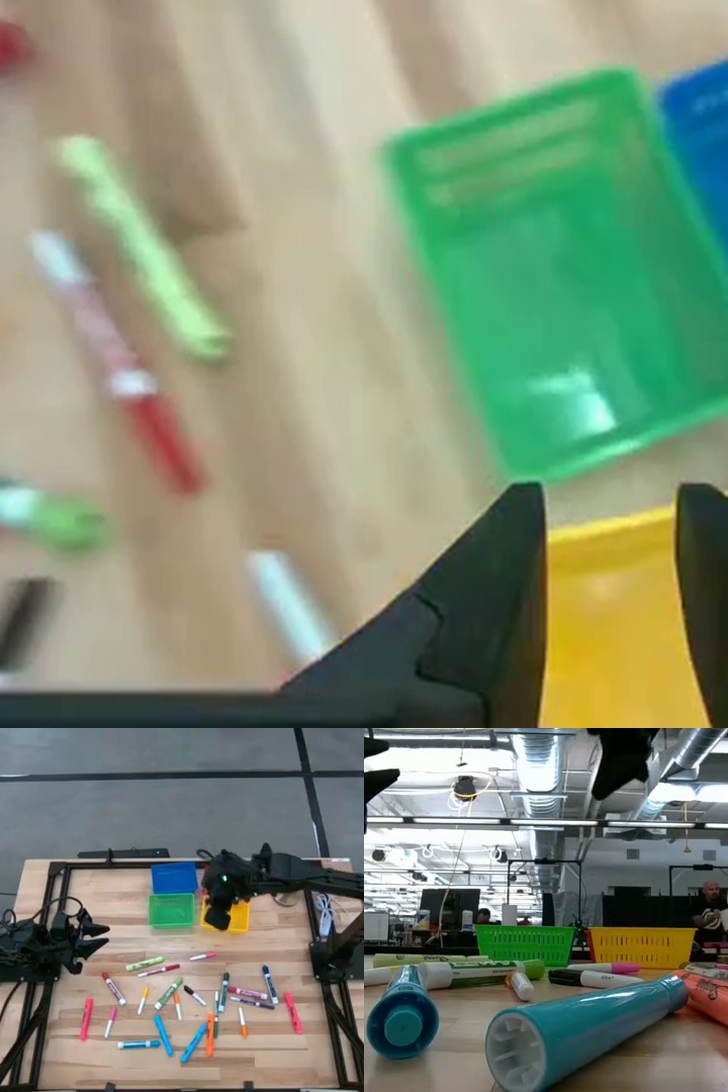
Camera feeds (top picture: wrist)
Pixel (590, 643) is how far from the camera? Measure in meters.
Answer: 0.329 m
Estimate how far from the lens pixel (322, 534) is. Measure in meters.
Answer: 0.358 m
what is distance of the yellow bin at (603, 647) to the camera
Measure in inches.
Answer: 12.9 in
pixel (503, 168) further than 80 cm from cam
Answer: No
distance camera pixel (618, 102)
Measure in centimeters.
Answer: 34.1 cm
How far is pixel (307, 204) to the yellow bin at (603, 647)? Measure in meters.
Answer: 0.236 m
